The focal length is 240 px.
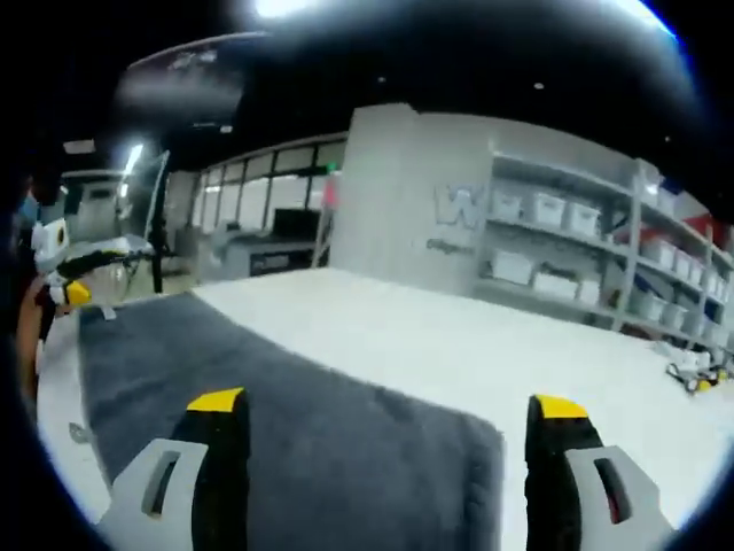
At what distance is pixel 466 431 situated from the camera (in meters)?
0.218

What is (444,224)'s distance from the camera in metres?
2.499

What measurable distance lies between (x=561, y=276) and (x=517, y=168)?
3.966 ft

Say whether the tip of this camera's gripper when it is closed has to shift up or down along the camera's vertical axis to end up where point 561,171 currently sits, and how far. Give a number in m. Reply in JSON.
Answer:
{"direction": "up", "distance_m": 1.014}

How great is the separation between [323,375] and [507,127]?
3.003m

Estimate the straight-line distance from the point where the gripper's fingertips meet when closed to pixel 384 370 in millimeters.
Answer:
240

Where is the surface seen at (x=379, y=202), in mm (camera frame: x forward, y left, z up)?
(2625, 36, 941)

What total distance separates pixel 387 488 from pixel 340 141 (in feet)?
13.343

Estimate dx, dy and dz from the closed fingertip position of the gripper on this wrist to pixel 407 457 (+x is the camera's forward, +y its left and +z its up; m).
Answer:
(0.055, -0.012, -0.101)

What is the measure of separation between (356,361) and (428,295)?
0.575 metres

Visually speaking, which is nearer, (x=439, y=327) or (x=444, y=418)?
(x=444, y=418)

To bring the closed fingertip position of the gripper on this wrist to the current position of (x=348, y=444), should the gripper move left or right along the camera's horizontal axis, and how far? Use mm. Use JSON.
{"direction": "left", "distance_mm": 43}

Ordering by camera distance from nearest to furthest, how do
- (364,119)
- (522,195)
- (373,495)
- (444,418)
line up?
(373,495) < (444,418) < (522,195) < (364,119)

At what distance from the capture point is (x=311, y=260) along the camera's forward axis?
2.767 meters

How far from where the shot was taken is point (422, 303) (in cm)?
77.4

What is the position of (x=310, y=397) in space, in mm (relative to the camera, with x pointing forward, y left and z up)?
(252, 83, -128)

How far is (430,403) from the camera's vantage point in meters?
0.278

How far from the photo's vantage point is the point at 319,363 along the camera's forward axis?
337 millimetres

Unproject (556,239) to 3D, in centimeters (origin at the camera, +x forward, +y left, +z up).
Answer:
(203.8, -182.1, 49.3)

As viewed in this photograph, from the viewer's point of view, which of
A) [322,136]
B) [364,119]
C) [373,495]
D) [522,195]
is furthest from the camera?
[322,136]

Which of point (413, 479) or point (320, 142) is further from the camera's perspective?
point (320, 142)

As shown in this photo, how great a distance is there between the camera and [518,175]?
6.333 feet

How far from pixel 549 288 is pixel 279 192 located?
4277mm

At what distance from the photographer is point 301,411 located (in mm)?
226

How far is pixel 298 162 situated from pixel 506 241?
11.395 feet

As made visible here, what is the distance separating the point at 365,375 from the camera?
0.331m
